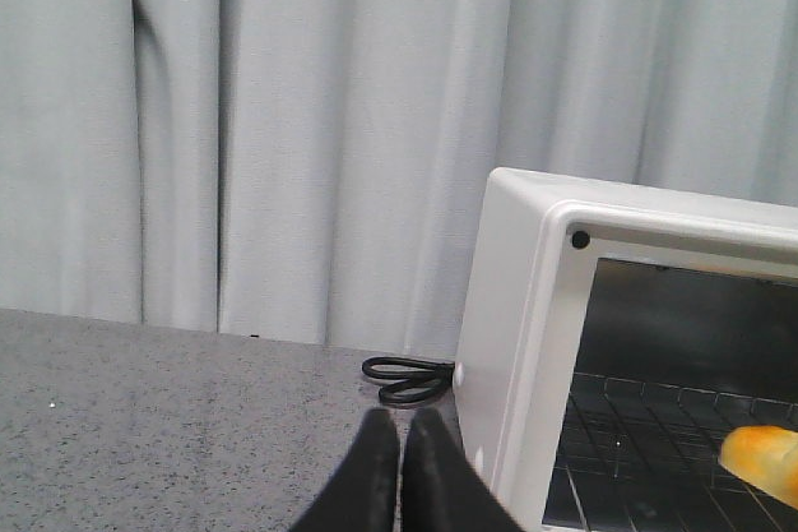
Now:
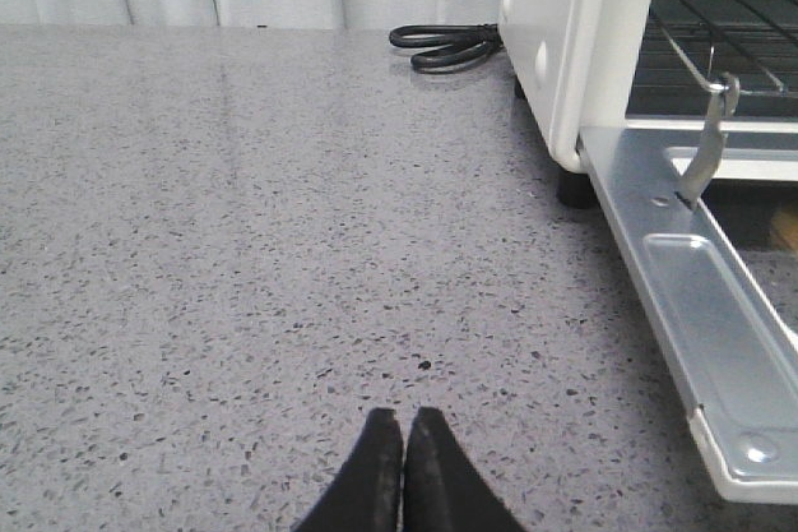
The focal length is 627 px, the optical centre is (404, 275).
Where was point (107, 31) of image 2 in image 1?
[119, 329]
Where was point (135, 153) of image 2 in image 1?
[129, 484]
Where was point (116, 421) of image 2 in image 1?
out of view
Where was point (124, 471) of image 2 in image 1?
out of view
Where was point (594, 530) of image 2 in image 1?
out of view
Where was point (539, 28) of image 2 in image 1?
[479, 430]
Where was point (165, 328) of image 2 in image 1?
out of view
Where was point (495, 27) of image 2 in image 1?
[451, 366]
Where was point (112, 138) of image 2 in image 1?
[111, 463]
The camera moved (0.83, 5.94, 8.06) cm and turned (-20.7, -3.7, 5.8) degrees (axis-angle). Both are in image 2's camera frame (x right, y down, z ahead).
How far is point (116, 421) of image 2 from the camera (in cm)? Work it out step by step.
Same point in image 1: out of view, so can't triangulate
Estimated depth ≈ 18.1 cm
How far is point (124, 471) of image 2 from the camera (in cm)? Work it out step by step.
Same point in image 1: out of view, so can't triangulate
Estimated depth ≈ 16.7 cm
